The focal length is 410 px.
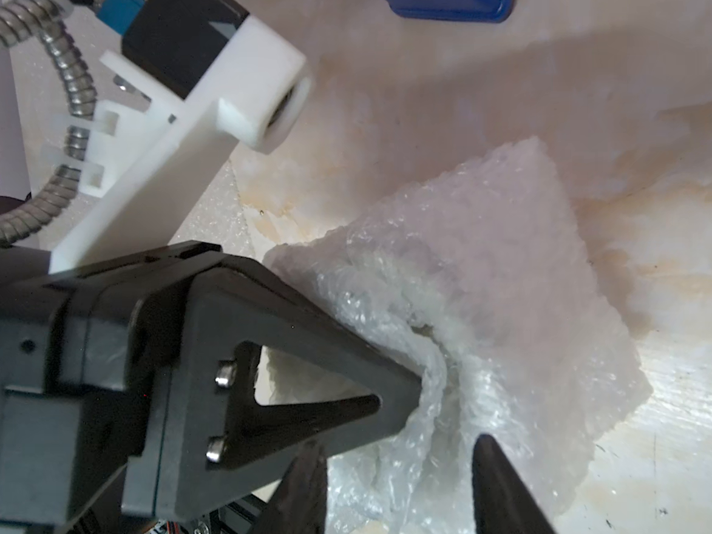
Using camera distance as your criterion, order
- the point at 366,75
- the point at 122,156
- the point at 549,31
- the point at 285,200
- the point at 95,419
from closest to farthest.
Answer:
the point at 95,419, the point at 122,156, the point at 549,31, the point at 366,75, the point at 285,200

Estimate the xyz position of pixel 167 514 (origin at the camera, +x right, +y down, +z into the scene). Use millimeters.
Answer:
(-52, 65, 128)

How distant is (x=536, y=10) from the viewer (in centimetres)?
16.6

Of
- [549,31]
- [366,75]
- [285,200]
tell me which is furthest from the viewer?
[285,200]

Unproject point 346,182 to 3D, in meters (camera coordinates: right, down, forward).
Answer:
(-0.004, -0.050, 0.251)

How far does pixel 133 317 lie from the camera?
10.1cm

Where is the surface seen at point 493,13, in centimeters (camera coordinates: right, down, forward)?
(6.2, -10.6, 16.9)

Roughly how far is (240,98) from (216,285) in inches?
1.98

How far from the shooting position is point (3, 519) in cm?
10.4

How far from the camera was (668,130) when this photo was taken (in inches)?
5.74

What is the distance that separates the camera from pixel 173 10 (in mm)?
116

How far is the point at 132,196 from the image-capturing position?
0.119m

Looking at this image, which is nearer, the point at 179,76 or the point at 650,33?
the point at 179,76

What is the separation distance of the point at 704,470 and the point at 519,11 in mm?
202

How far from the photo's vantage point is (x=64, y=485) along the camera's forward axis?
0.103m

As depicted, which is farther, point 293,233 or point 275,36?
point 293,233

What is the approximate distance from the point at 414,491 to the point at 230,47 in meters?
0.139

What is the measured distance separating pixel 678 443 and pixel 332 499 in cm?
14.7

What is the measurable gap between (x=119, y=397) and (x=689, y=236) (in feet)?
0.657

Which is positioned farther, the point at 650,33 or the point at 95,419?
the point at 650,33

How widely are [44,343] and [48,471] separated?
27mm

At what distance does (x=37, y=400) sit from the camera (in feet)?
0.331

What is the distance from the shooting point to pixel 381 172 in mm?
234
